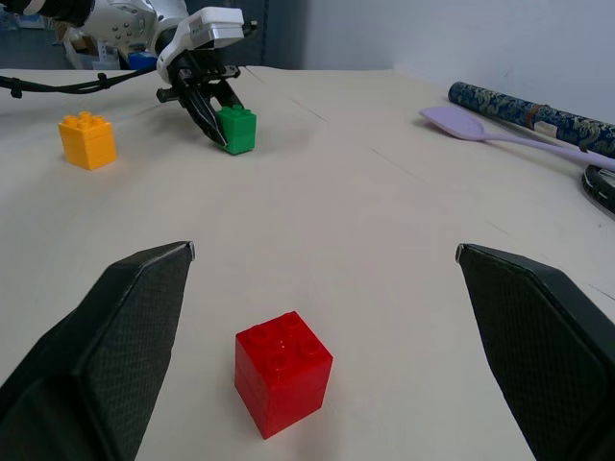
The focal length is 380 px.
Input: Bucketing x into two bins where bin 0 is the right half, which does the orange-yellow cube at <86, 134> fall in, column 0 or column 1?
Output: Column 1
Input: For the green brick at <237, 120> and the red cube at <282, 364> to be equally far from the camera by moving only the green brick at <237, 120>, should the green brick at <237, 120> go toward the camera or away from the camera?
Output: Toward the camera
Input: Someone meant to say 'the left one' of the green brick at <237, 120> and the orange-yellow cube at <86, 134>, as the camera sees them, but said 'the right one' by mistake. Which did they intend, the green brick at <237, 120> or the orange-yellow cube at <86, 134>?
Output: The orange-yellow cube
